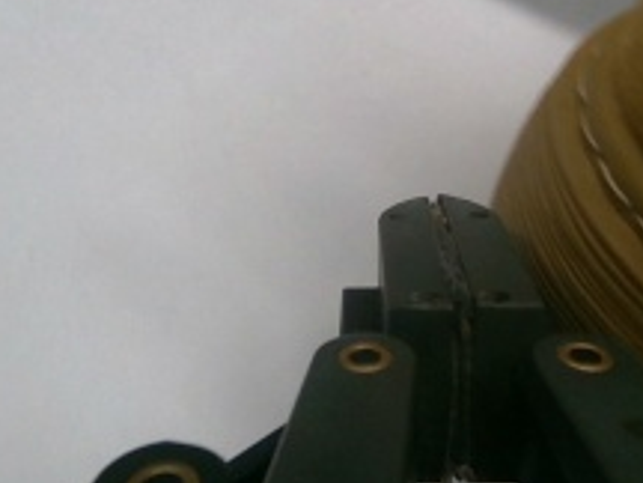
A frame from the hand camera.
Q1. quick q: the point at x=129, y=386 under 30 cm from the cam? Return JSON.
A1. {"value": true}

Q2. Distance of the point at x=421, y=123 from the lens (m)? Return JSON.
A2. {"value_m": 0.160}

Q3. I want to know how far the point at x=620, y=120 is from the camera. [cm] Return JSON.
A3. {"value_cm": 7.4}

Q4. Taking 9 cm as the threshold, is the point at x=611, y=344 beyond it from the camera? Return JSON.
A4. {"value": false}

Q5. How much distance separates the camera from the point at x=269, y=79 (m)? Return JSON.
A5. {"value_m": 0.172}

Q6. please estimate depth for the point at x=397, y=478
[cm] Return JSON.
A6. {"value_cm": 5.4}

